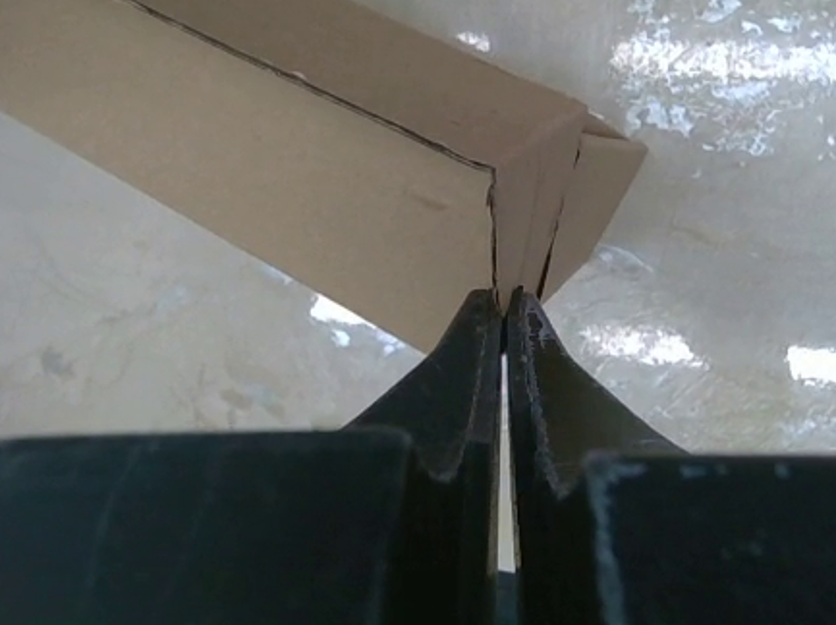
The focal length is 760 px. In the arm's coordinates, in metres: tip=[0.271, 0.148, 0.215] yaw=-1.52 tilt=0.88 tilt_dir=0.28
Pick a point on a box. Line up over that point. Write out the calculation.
Box: at (226, 107)
Spot straight below the gripper: (629, 238)
Gap right in the picture ≈ -0.071 m
Gap up in the picture ≈ 0.042 m
Picture right, in the arm's axes = (cos(yaw), sin(yaw)) = (cos(-1.52), sin(-1.52)) = (0.051, -0.999)
Picture up, in the arm's axes = (-sin(yaw), cos(yaw)) = (0.999, 0.051)
Move = gap right × picture right + gap up × picture up = -0.071 × (0.051, -0.999) + 0.042 × (0.999, 0.051) = (0.038, 0.073) m
Target = tip + move = (0.271, 0.148) + (0.038, 0.073) = (0.309, 0.221) m
Distance to move = √(0.038² + 0.073²) = 0.082 m
Lined up before moving (within 0.02 m)? 0.082 ≥ 0.02, so no
